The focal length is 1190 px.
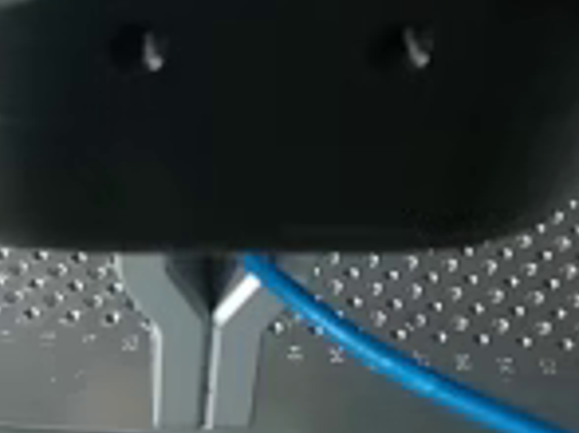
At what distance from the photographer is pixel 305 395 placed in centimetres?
55.9

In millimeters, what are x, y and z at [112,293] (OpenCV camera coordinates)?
(-88, 38, 591)

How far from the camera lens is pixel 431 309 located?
61.0 centimetres

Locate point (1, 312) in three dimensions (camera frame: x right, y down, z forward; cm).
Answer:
(-14.0, 4.6, 57.2)

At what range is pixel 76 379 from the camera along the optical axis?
0.548 meters

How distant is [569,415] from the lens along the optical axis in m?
0.572

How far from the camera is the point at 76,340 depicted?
22.24 inches

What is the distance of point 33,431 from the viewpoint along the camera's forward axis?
1.717 feet

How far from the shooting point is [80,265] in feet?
1.972

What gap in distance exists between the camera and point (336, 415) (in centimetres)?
55.3

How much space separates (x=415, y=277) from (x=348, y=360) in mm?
68

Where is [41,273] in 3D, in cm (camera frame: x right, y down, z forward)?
(-12.4, 2.8, 59.4)

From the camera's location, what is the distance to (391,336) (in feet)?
1.952
